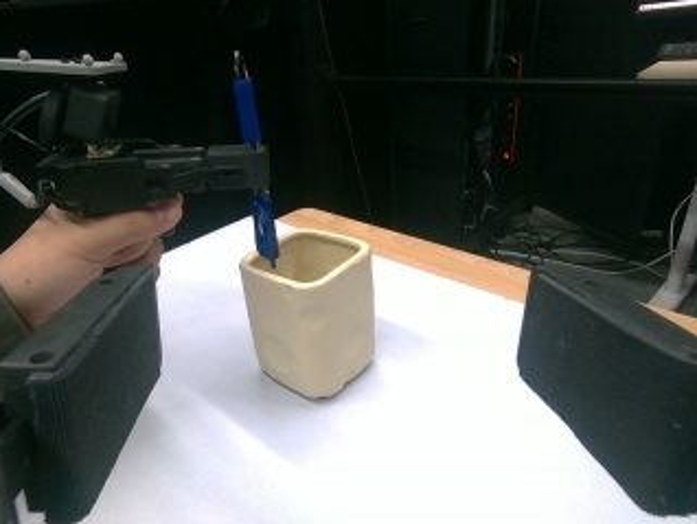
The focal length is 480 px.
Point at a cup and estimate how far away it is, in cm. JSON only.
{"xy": [307, 297], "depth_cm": 32.2}
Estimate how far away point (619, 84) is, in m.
0.958
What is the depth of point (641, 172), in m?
1.492
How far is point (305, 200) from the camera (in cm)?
162.6
